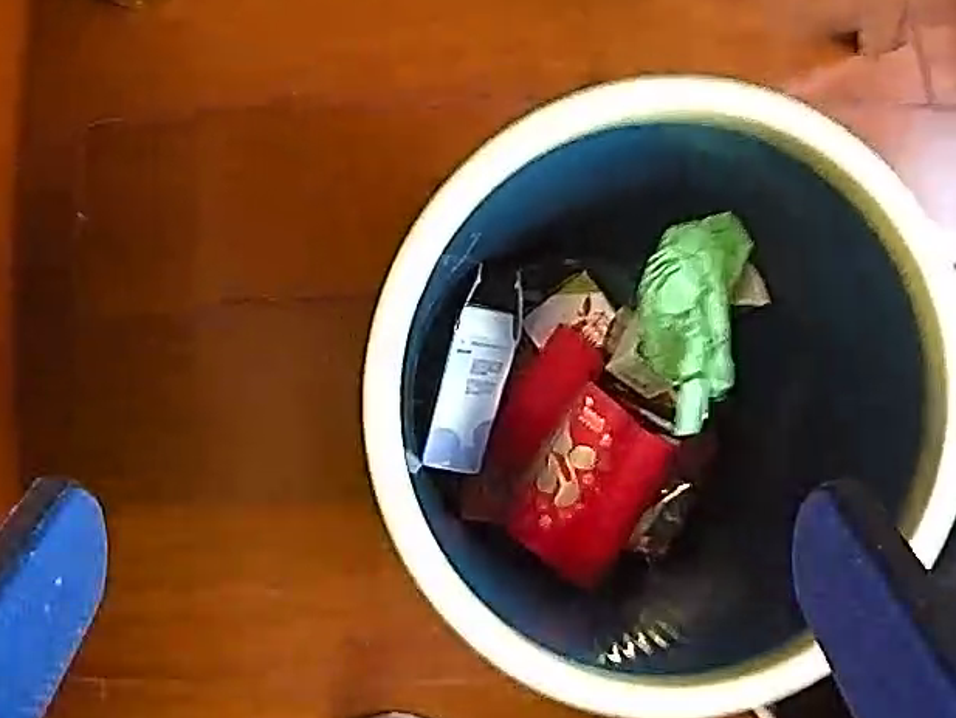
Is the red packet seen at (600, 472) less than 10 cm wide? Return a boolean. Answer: True
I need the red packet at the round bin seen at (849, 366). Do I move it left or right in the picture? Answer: Right.
